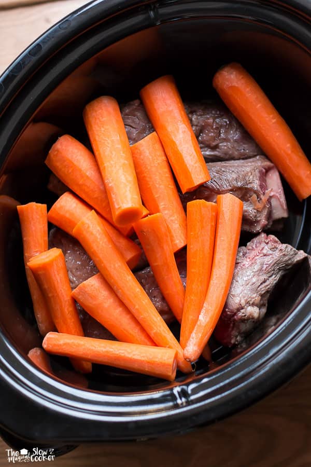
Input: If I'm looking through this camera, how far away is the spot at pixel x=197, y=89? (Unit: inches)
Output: I'd estimate 25.0 inches.
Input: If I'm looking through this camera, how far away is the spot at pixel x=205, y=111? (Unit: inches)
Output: I'd estimate 24.3 inches.
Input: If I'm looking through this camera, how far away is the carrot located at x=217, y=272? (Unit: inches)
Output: I'd estimate 21.7 inches.
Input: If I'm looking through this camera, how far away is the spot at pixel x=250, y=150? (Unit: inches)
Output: I'd estimate 23.9 inches.
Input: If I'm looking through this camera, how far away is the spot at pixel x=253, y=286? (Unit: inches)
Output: I'd estimate 22.0 inches.
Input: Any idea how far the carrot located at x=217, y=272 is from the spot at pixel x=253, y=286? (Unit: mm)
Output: About 30 millimeters apart.
